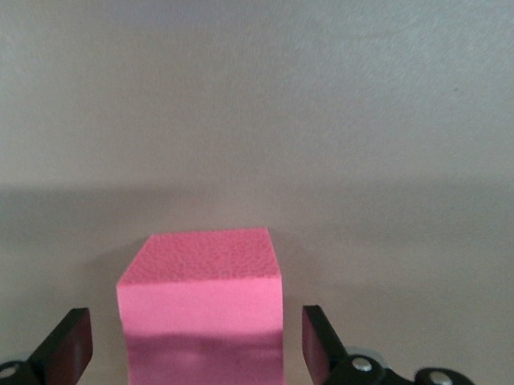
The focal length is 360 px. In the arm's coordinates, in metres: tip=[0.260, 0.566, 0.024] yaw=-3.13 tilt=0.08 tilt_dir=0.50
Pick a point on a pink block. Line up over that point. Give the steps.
Pink block: pixel (199, 292)
Where the gripper would land: (198, 311)
Error right in the picture ≈ 0.005 m
Error up in the picture ≈ 0.024 m
Picture right, in the arm's axes = (cos(yaw), sin(yaw)) = (cos(-3.13), sin(-3.13)) = (-1.000, -0.012)
Picture up, in the arm's axes = (-sin(yaw), cos(yaw)) = (0.012, -1.000)
Move = error right · picture right + error up · picture up = 0.005 · (-1.000, -0.012) + 0.024 · (0.012, -1.000) = (-0.005, -0.024) m
Target = tip + move = (0.260, 0.566) + (-0.005, -0.024) = (0.255, 0.542) m
Distance to move = √((-0.005)² + (-0.024)²) = 0.025 m
Lined up before the move (within 0.02 m)? 0.025 ≥ 0.02, so no
